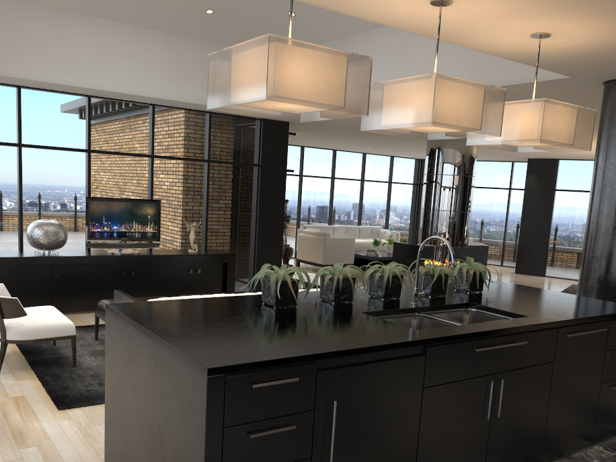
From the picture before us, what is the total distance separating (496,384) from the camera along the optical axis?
296 cm

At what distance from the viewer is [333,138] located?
1212 centimetres

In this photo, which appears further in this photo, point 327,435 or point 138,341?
point 138,341

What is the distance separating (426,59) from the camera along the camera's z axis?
20.9 feet

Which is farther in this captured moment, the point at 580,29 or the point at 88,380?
the point at 88,380

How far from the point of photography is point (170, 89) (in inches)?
308

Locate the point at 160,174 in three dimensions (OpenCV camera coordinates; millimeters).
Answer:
(-2094, -794, 8507)

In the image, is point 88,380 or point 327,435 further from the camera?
point 88,380

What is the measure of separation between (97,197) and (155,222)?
0.82 metres

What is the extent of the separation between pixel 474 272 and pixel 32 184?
19.3 ft

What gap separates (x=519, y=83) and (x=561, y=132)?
198 centimetres

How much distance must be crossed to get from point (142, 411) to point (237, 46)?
5.36 ft

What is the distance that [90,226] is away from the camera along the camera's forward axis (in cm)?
753

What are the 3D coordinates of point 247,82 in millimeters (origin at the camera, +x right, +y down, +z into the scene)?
(-253, -621, 2558)

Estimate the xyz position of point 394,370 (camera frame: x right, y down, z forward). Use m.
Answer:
(0.37, 0.61, 2.53)

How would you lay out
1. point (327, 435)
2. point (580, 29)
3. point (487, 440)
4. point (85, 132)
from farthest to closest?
point (85, 132), point (580, 29), point (487, 440), point (327, 435)

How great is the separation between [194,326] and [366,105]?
125 cm

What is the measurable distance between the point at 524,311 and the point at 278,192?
6.43m

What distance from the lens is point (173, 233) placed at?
8695 mm

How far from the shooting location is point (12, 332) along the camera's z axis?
494cm

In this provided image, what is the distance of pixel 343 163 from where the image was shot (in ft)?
50.5

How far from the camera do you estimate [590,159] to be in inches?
530

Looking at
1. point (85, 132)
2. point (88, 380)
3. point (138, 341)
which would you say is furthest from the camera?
point (85, 132)
